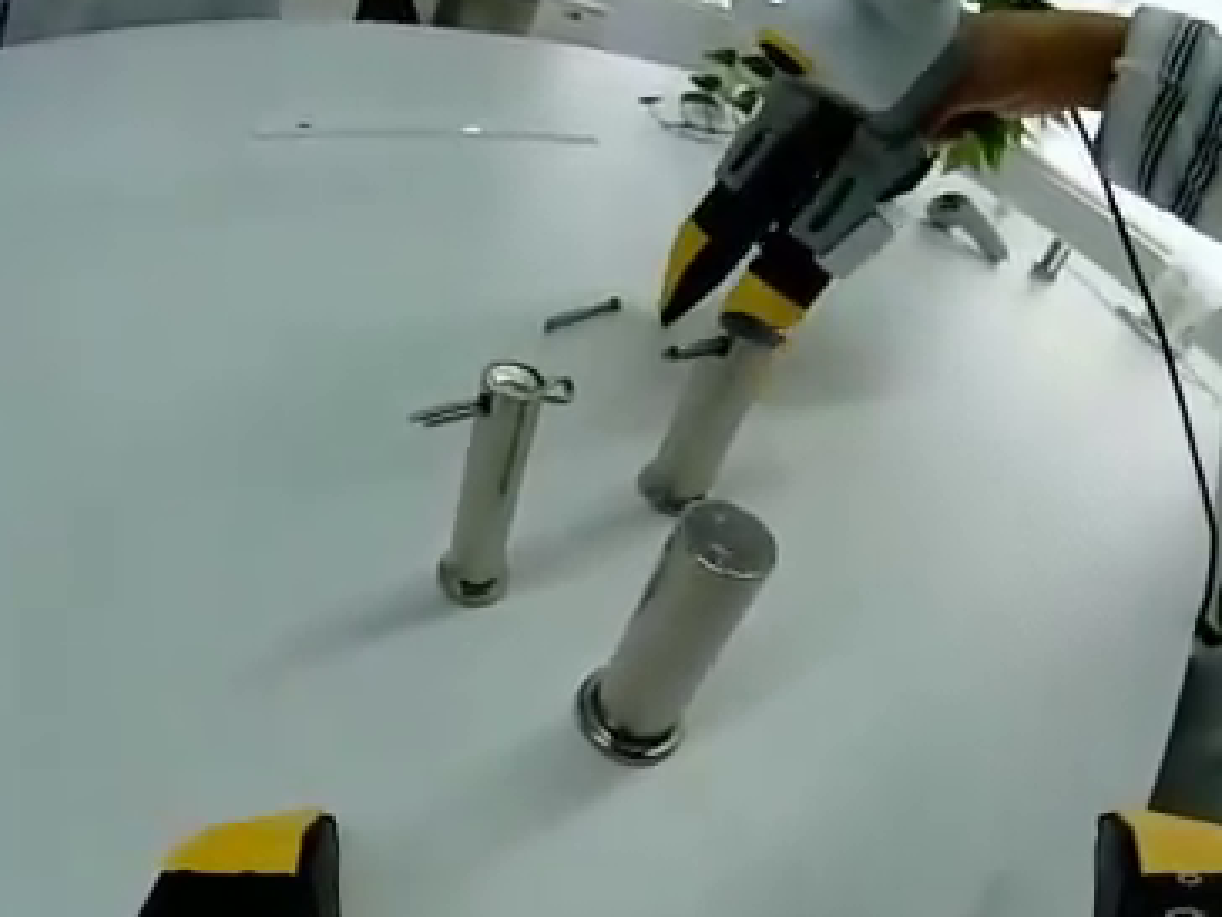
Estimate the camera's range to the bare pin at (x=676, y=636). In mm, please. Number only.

135

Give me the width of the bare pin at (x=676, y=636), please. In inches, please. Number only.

0.7

